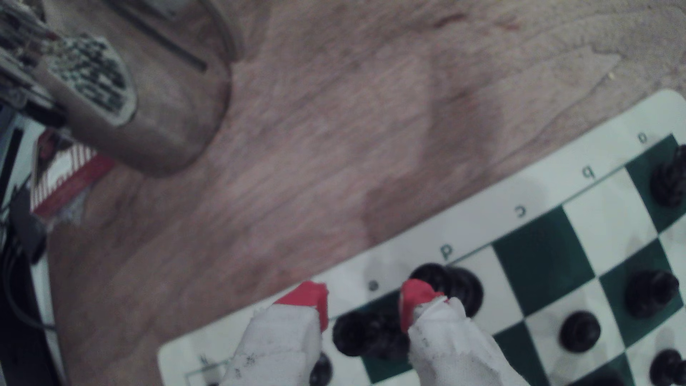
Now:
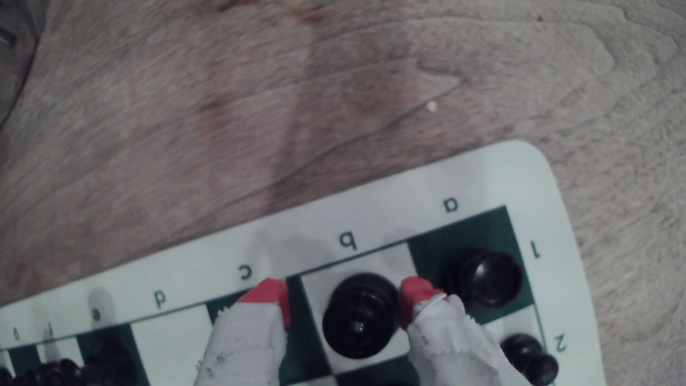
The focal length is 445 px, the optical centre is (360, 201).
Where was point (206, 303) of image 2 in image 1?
[491, 244]
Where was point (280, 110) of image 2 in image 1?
[515, 92]
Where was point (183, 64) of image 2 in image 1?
[421, 70]
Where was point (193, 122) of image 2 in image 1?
[447, 110]
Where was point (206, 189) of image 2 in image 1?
[474, 156]
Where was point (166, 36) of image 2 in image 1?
[394, 51]
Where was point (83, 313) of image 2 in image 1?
[355, 289]
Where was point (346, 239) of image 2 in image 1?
[586, 172]
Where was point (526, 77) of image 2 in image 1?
[656, 48]
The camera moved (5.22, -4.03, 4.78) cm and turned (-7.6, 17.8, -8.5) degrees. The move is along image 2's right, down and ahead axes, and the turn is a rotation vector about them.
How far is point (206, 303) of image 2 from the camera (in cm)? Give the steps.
Same point in image 1: (491, 244)
Lens distortion: too large to triangulate
Estimated depth ≈ 14.9 cm
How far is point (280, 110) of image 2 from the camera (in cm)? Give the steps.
Same point in image 1: (515, 92)
Lens distortion: too large to triangulate
Estimated depth ≈ 16.1 cm
